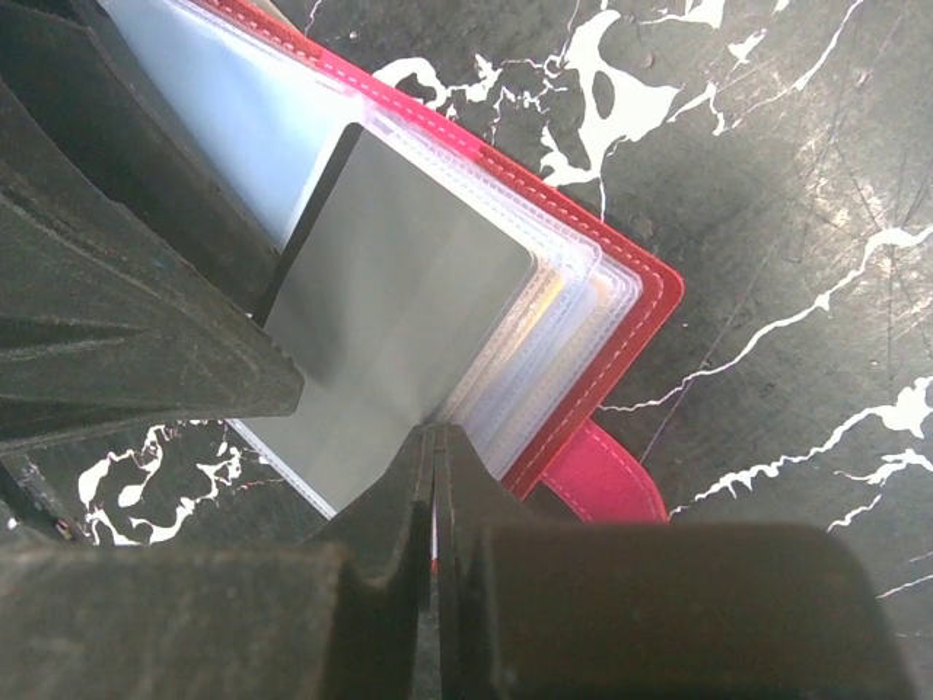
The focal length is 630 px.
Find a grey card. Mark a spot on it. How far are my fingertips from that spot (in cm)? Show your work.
Where the fingertips would meet: pixel (436, 437), depth ~ 14.9 cm
Grey card: pixel (406, 273), depth ~ 14.5 cm
Forward = object depth - fingertip depth = 14.5 - 14.9 = -0.4 cm
Right of the fingertips ~ -0.7 cm
Down from the fingertips ~ -3.8 cm
Total distance = sqrt(forward**2 + right**2 + down**2) = sqrt((-0.4)**2 + (-0.7)**2 + (-3.8)**2) = 3.9 cm
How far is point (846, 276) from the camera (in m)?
0.130
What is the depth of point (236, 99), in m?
0.151
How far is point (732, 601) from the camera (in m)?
0.031
